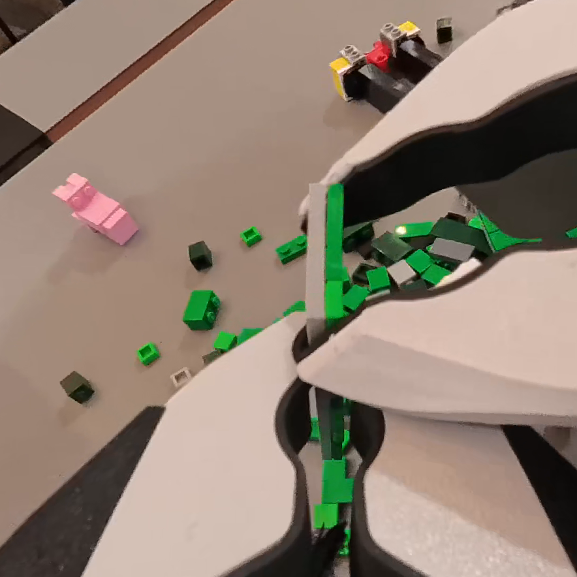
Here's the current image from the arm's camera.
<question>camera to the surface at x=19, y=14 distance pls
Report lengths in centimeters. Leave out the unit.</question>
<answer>283.0</answer>
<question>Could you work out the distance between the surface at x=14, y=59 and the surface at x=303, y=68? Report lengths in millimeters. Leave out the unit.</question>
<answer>282</answer>
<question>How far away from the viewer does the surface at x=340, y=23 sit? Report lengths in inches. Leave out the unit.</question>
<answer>14.0</answer>
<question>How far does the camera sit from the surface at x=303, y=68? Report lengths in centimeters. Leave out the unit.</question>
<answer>33.6</answer>
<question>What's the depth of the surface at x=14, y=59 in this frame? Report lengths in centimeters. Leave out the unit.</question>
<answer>48.6</answer>
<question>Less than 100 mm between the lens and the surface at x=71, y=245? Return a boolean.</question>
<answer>false</answer>
